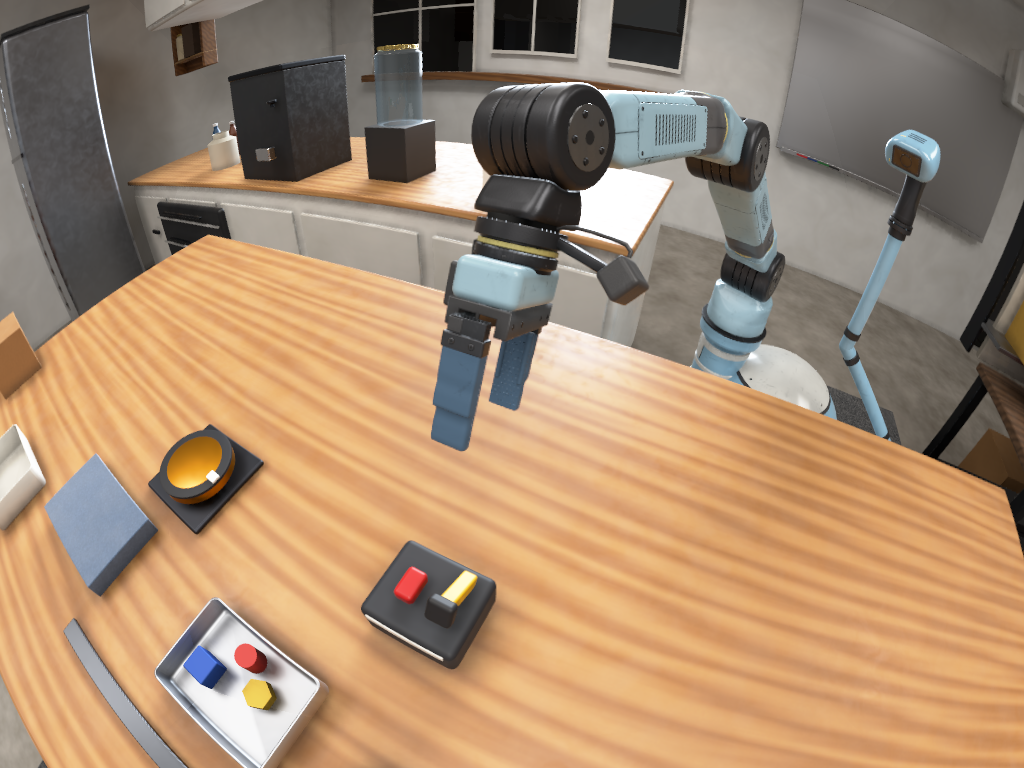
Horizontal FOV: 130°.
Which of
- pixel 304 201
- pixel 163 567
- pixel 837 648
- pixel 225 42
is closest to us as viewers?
pixel 837 648

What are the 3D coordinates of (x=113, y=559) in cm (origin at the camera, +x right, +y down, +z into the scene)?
(-52.7, 23.2, 40.0)

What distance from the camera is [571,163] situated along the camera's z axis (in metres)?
0.274

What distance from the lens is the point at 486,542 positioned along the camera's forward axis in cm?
51.9

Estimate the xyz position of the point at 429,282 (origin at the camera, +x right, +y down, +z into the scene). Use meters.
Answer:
(-0.305, -0.376, 1.624)

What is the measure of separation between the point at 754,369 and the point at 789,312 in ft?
7.395

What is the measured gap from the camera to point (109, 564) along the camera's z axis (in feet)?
1.290

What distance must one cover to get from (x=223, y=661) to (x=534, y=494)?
44.1 cm

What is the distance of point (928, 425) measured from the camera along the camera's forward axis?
1996 mm

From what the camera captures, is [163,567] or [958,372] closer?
[163,567]

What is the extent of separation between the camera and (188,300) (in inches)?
35.97

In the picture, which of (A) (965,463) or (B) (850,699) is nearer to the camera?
(B) (850,699)

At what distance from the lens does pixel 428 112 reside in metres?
4.090

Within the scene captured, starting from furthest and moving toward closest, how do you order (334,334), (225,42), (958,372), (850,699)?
(225,42) → (958,372) → (334,334) → (850,699)

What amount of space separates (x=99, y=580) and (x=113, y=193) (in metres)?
3.041

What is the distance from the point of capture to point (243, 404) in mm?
666

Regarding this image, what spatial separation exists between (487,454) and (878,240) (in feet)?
13.741

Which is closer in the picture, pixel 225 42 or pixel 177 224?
pixel 177 224

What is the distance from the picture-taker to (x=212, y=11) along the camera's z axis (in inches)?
66.20

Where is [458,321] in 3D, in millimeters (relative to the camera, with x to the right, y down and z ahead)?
(-35, -41, 291)

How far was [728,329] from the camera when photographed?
103.5 cm

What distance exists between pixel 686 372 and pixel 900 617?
0.557 meters

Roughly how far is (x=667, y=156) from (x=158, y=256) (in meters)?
3.641
